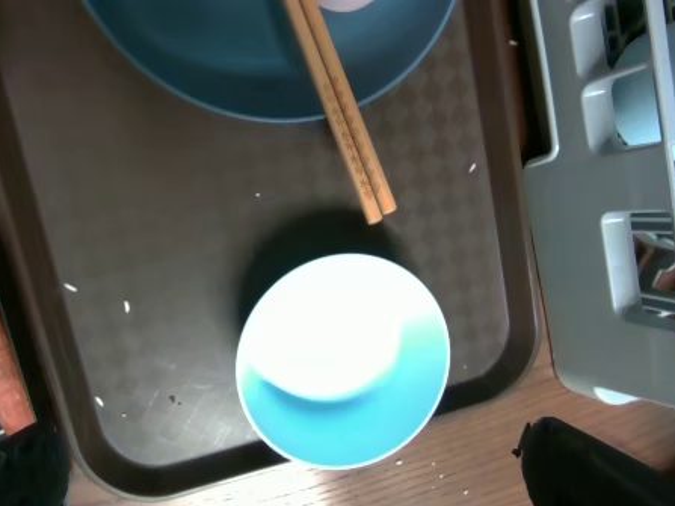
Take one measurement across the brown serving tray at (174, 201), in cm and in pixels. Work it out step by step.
True size: about 30.7 cm
Edge pixels: (13, 260), (515, 124)
Size in pixels = sqrt((515 - 13)^2 + (260 - 124)^2) = 520 px
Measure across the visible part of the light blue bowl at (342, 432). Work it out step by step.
True size: about 11.9 cm
Edge pixels: (313, 464), (374, 256)
Size in pixels = sqrt((374 - 313)^2 + (464 - 256)^2) = 217 px
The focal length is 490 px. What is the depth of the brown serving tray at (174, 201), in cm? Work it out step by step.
Distance from the camera = focal length * true size / size in pixels = 490 * 30.7 / 520 = 28.9 cm
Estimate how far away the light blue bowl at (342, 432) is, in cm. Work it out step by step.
Distance from the camera = focal length * true size / size in pixels = 490 * 11.9 / 217 = 26.9 cm
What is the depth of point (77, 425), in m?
0.280
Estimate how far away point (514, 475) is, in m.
0.353
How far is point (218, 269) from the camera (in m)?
0.292
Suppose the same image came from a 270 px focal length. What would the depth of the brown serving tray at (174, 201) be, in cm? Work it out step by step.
Distance from the camera = focal length * true size / size in pixels = 270 * 30.7 / 520 = 15.9 cm
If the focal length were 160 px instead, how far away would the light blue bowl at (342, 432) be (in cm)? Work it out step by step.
Distance from the camera = focal length * true size / size in pixels = 160 * 11.9 / 217 = 8.8 cm
